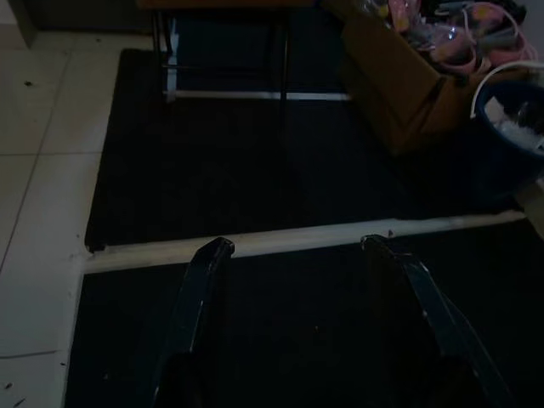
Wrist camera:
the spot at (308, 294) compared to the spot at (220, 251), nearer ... the spot at (220, 251)
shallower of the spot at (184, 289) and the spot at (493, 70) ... the spot at (184, 289)
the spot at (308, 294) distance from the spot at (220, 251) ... 752 mm
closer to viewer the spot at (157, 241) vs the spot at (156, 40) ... the spot at (157, 241)
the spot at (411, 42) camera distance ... 986 mm
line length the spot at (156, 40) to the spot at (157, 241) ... 580 mm
